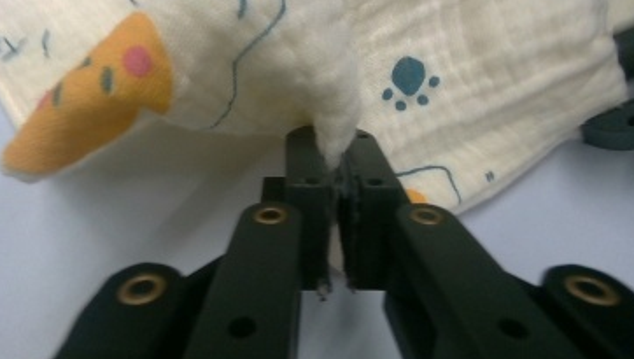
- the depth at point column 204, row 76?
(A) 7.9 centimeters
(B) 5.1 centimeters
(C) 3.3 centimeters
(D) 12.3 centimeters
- (A) 7.9 centimeters
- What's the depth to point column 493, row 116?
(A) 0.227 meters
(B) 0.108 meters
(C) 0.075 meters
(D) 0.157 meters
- (B) 0.108 meters
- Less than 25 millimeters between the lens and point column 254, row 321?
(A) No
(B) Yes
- (A) No
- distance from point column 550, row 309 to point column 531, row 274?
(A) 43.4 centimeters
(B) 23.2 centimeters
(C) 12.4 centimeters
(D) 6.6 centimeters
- (D) 6.6 centimeters
